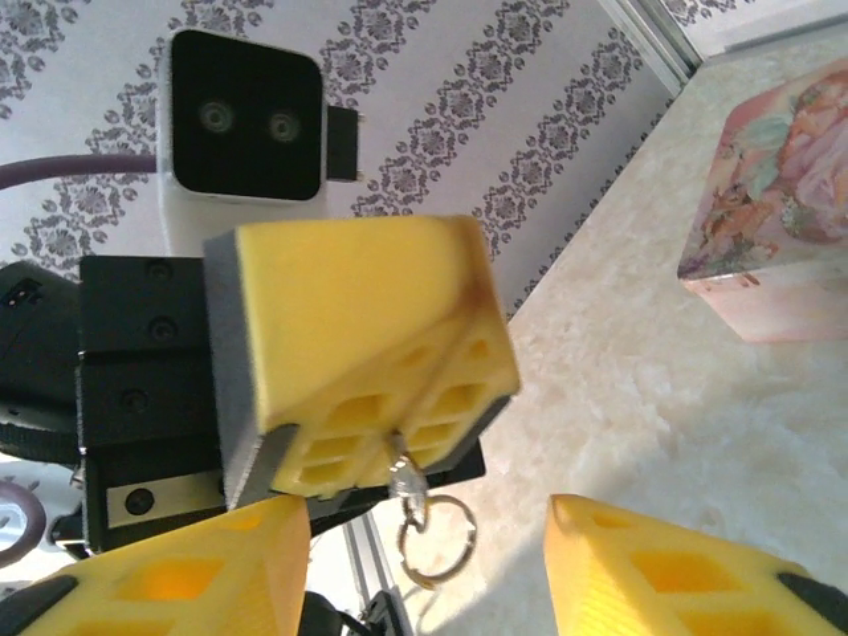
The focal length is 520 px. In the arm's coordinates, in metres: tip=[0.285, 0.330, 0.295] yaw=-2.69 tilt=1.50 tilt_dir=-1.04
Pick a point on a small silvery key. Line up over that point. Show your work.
Small silvery key: pixel (408, 475)
Where the gripper would land: (427, 520)
Error right in the image ~ -0.004 m
Error up in the image ~ 0.011 m
Image right, in the arm's axes = (cos(yaw), sin(yaw)) = (cos(-2.69), sin(-2.69)) = (-0.900, -0.436)
Image up, in the arm's axes = (-sin(yaw), cos(yaw)) = (0.436, -0.900)
Move = error right * image right + error up * image up = -0.004 * (-0.900, -0.436) + 0.011 * (0.436, -0.900) = (0.008, -0.008) m
Target = tip + move = (0.285, 0.330) + (0.008, -0.008) = (0.293, 0.322) m
Length of the move = sqrt(0.008**2 + (-0.008)**2) = 0.011 m
Lined up to begin with (within 0.02 m)? 0.011 < 0.02, so yes
